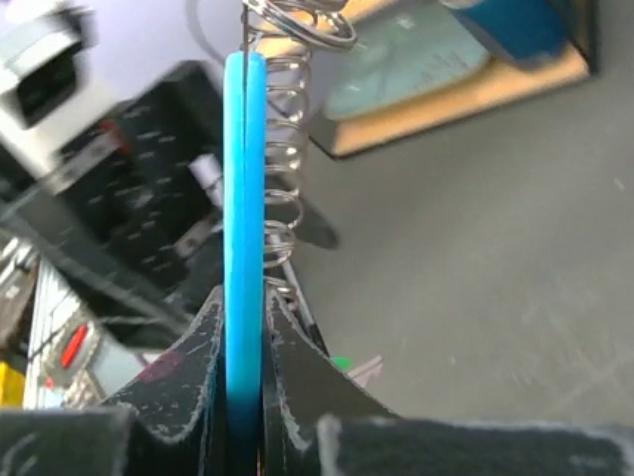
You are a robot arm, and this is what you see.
What's the straight distance from point [630, 68] over to the flat blue tag at [243, 229]? Say it as you would aloud. five hundred seven millimetres
Judge whether the flat blue tag at [243, 229] lies more than 200 millimetres away from the camera. no
Point [195, 133] or point [479, 302], farther from camera? point [479, 302]
How far does point [198, 85] lie from the point of view of this shot? Say it as you would aloud. two hundred ninety-seven millimetres
